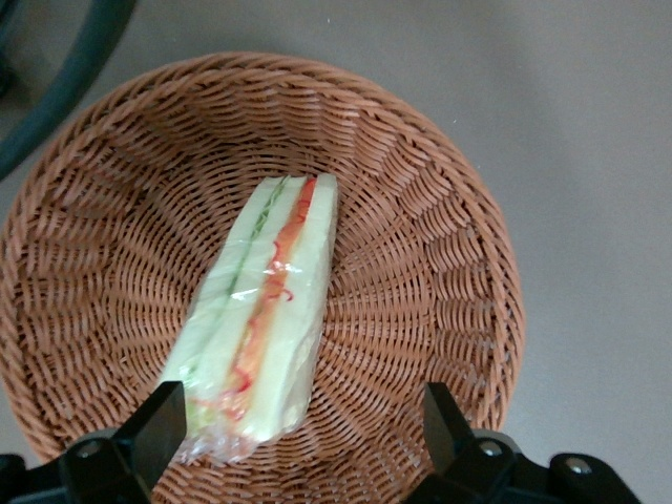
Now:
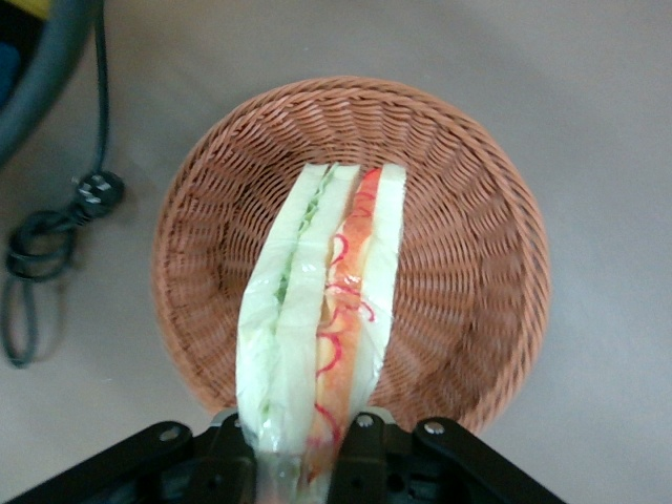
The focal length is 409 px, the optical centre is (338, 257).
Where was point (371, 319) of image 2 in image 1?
moved
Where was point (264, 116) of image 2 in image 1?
[244, 82]
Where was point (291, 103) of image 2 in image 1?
[286, 82]
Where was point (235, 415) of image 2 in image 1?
on the gripper
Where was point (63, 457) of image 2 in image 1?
out of view
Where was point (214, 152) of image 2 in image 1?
[158, 99]
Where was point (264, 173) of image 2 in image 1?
[216, 150]
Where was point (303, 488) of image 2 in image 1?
moved
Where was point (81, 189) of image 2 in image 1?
out of view
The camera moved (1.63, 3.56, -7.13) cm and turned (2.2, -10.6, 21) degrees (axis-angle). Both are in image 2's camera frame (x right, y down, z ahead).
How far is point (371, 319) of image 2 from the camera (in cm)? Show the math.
Match in image 1: it moved, so can't triangulate
Depth by eye: about 13.0 cm
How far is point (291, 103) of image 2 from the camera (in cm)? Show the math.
Match in image 1: (286, 82)
Lens distortion: small
With the camera's turn undone = (286, 82) rotated by (-2.2, 10.6, -21) degrees = (306, 119)
Parallax in y = 119 - 103 = 16 px
Pixels from centre = 119 - 257 = -138 px
Depth = (focal length * move down - pixels from centre * move ahead) / parallax = (409 * 3.56 - (-138) * (-7.13)) / 16 = (1456.04 - 983.94) / 16 = 472.1 / 16 = 29.5 cm
